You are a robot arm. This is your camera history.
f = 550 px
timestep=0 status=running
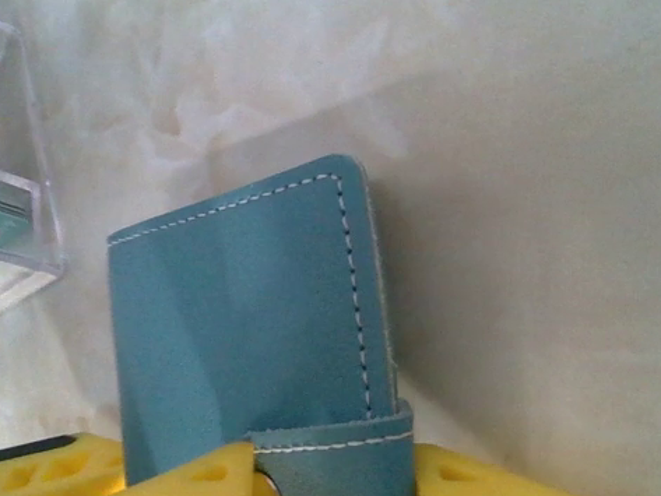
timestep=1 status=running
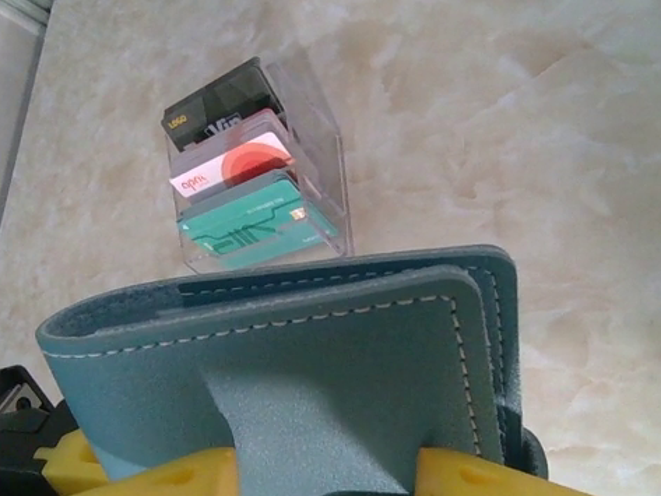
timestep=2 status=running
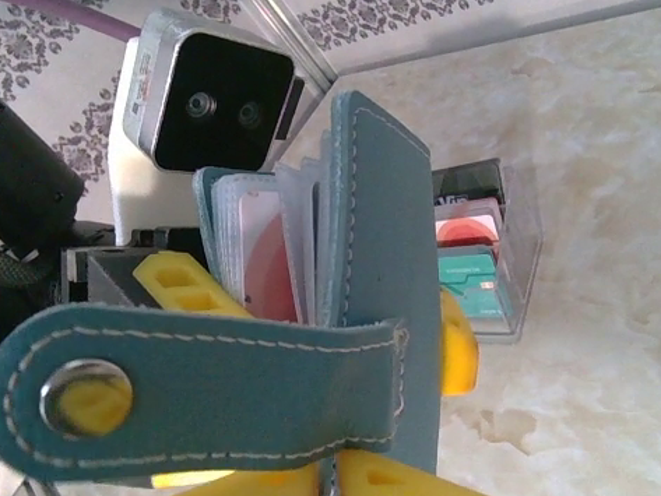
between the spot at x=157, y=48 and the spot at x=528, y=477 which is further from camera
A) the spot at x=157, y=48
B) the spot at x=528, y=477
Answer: B
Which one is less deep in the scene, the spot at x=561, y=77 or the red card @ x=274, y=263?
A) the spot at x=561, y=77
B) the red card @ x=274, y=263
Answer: B
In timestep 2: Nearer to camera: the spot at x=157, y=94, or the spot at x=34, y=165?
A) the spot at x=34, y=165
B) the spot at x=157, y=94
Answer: B
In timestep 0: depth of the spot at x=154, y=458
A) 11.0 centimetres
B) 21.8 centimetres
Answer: A
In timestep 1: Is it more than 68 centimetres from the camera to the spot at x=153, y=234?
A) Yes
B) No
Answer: B
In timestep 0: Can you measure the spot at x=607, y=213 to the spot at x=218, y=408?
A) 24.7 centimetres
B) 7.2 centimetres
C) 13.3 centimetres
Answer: B
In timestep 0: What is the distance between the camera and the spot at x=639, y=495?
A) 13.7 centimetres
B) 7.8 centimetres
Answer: B
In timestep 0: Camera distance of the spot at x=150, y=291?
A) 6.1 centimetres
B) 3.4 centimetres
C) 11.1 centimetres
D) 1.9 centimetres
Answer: C
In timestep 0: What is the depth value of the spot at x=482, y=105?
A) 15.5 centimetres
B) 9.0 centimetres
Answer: B
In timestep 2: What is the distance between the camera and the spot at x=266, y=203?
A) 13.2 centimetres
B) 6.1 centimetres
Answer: A
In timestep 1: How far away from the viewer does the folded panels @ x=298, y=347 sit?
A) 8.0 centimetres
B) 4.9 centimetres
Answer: A
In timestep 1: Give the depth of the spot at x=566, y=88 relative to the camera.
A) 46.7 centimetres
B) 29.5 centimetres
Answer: B
